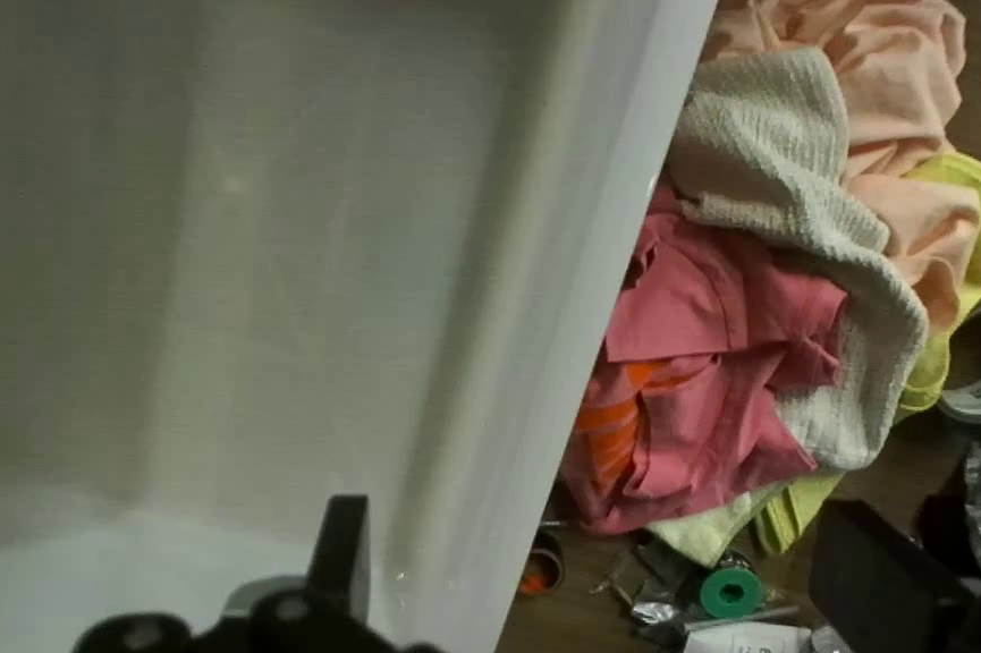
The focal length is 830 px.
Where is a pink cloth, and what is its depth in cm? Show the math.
Location: (719, 336)
Opposite edges: (671, 517), (762, 245)
Apparent span = √((762 - 671)² + (517 - 245)²) = 287 px
True span ≈ 20.3 cm
Depth = focal length × true span / apparent span = 830 × 20.3 / 287 = 58.7 cm
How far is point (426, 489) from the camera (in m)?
0.368
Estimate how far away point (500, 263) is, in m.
0.327
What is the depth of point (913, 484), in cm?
64.1
